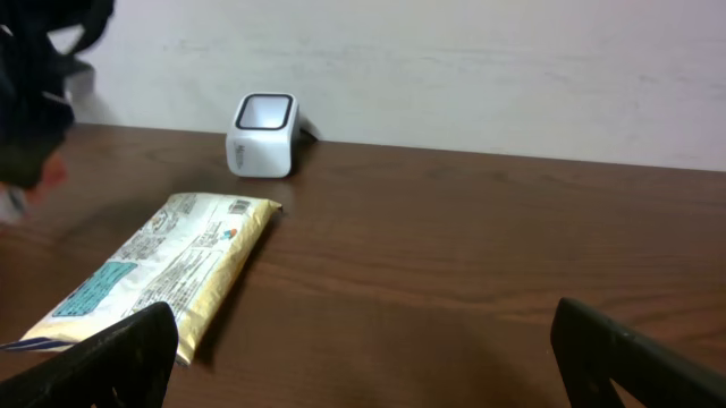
Question: Moving straight from the camera at a steady speed, which of the scanner or the packet @ [159, 272] would be reached later?
Answer: The scanner

Question: Leaving out the nearer of the scanner and the packet @ [159, 272] to the camera, is the scanner the one left?
Answer: Yes

